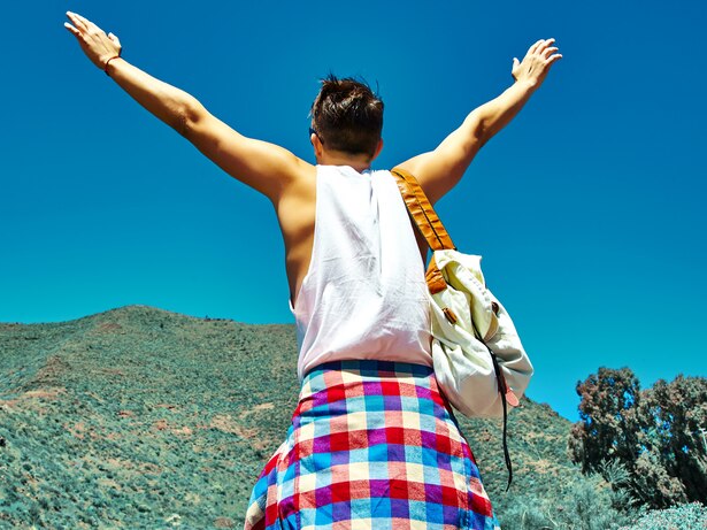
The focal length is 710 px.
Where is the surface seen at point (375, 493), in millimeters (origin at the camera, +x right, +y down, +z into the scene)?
(52, 550, 1705)

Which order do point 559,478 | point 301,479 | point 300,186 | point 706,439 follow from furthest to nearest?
1. point 559,478
2. point 706,439
3. point 300,186
4. point 301,479

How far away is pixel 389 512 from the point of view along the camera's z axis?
66.8 inches

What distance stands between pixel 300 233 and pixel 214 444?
40.1 feet

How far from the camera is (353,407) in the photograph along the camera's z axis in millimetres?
1796

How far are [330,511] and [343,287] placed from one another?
58 cm

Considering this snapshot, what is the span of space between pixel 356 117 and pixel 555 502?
25.4ft

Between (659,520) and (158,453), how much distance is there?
795cm

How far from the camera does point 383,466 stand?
1.74 m

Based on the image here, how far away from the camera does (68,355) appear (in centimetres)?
1758

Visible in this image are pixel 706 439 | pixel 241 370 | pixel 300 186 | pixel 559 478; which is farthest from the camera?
pixel 241 370

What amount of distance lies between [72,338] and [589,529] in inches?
641

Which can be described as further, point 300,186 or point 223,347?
point 223,347

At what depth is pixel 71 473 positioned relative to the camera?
9.57 m

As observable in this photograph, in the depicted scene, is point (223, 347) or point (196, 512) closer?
point (196, 512)

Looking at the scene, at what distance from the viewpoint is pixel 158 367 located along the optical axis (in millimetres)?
18394

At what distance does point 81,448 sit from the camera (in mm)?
10849

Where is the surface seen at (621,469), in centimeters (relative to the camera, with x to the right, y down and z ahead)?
(348, 265, 921)

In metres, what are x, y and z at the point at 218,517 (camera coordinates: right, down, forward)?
(-1.88, 3.54, 9.93)

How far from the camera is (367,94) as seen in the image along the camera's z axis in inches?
88.0

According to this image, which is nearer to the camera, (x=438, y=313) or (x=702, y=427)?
(x=438, y=313)

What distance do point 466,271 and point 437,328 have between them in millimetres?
176

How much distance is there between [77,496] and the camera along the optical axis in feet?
28.9
